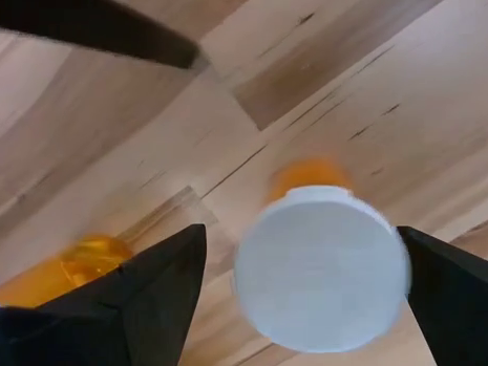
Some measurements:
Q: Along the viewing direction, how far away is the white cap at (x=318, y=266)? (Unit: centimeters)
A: Roughly 9.0 cm.
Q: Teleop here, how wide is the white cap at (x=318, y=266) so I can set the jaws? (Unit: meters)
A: I'd say 0.046 m.
